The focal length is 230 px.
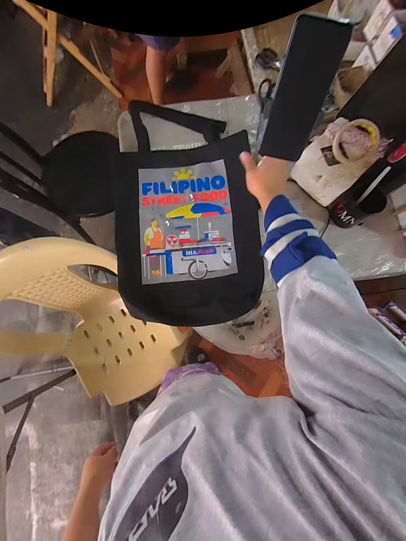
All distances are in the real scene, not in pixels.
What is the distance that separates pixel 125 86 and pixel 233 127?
59.63 inches

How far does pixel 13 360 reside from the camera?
1.306m

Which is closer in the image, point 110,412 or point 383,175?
point 383,175

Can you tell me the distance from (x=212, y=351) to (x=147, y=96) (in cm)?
188.6

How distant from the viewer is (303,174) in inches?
24.11

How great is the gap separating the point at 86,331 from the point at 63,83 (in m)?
1.755

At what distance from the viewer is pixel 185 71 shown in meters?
1.737

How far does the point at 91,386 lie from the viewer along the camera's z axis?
859mm

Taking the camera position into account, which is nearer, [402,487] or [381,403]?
[402,487]

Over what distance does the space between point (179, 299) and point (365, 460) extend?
47.8cm

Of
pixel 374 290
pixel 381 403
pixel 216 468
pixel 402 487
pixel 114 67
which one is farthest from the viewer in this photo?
pixel 114 67

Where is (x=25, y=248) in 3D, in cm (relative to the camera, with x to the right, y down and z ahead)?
(-38.3, -4.8, 48.7)

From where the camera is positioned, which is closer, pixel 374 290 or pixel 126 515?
pixel 126 515

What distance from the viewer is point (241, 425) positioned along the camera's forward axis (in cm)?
25.1

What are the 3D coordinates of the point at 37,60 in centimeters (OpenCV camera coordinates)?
(-118.6, -150.8, 161.9)

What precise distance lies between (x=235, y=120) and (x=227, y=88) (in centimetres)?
138.0

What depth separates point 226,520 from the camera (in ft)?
0.530

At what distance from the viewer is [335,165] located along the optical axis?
534 mm

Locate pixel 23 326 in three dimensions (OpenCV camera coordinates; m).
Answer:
(-1.088, 0.339, 1.366)

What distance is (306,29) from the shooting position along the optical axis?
28.4 cm

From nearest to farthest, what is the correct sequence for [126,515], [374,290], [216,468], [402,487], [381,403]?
[402,487] < [381,403] < [216,468] < [126,515] < [374,290]

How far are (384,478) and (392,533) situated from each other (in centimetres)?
2.2

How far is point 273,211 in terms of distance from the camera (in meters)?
0.428
